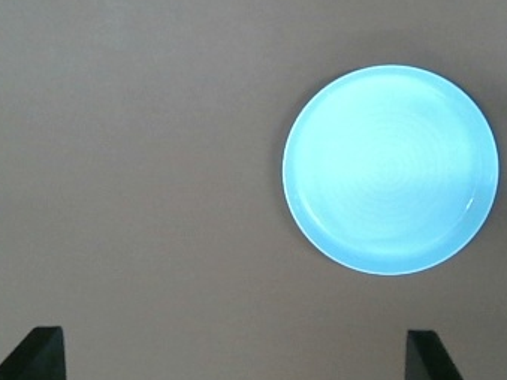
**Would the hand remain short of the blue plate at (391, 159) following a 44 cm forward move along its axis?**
No.

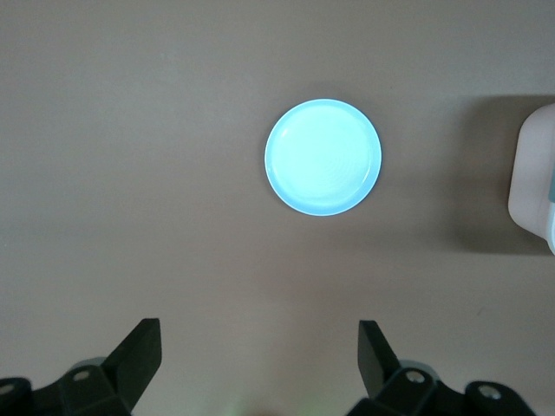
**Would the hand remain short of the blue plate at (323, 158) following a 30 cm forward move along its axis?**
Yes.

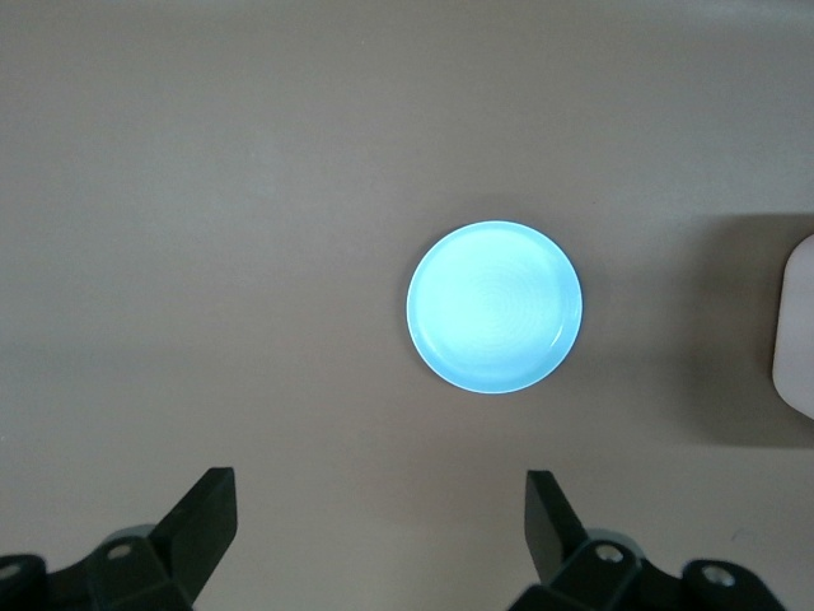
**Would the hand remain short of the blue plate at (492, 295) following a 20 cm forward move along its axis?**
Yes.

